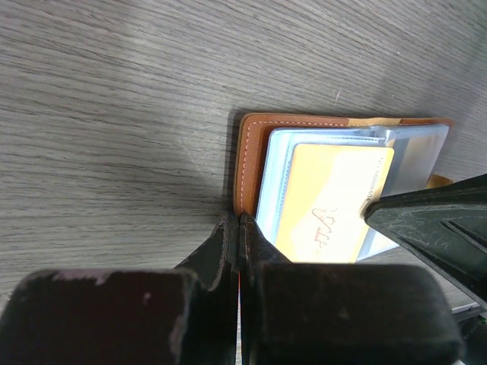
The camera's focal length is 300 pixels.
Prompt: Would pulling the tan credit card at (333, 182) to the left bring it closer to the centre of the photo?
A: no
B: yes
Response: B: yes

Prompt: Suppose the tan credit card at (333, 182) slid a tiny bit left within the picture. Would its on-screen distance from the leather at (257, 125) grow?
A: no
B: yes
Response: A: no

